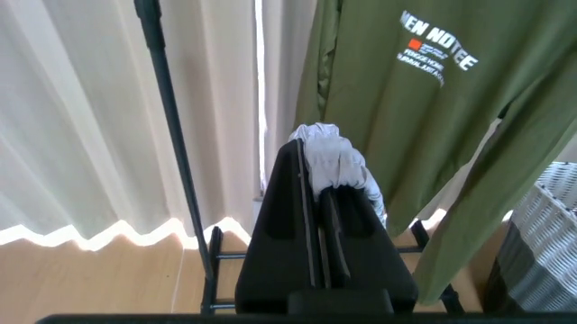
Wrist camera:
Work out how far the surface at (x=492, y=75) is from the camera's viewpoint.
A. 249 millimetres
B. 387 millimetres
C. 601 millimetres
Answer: B
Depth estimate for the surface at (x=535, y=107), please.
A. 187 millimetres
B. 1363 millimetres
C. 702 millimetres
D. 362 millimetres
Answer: D
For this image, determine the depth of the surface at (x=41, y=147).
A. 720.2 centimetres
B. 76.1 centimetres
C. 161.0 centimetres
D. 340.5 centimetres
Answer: B
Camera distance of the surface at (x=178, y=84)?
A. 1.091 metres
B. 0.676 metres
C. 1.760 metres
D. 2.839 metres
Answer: B
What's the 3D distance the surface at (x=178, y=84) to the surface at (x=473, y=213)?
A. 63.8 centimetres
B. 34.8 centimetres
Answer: A
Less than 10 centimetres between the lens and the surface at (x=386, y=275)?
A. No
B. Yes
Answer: B
